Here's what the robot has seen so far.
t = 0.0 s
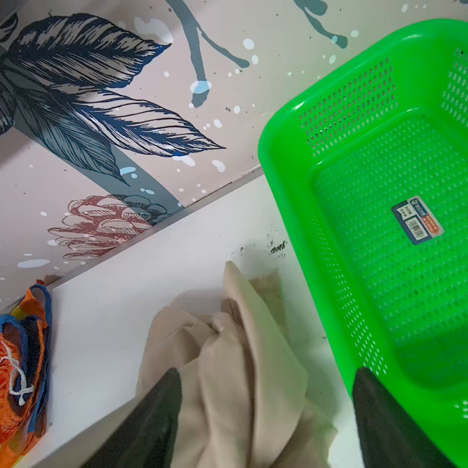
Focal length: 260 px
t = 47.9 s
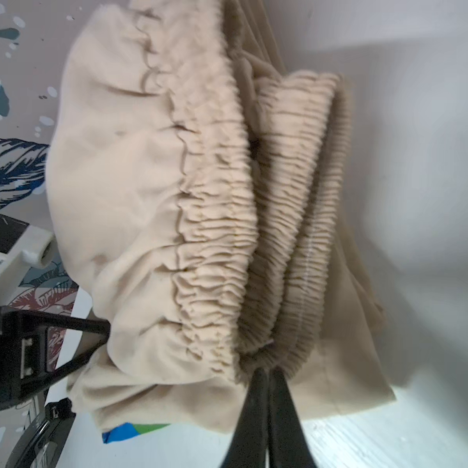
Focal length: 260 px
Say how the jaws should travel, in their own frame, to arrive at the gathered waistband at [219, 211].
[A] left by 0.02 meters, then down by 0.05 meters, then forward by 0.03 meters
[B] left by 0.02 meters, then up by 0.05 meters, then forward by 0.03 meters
B
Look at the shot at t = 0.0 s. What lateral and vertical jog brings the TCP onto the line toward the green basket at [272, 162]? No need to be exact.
Right by 0.01 meters, then up by 0.01 meters.
